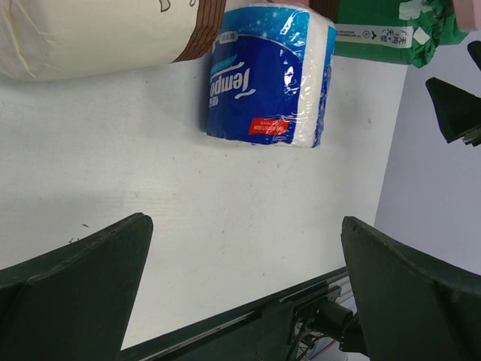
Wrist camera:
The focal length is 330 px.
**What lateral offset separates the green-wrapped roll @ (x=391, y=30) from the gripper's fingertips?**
Right: 13.8 cm

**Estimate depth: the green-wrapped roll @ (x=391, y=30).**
32.2 cm

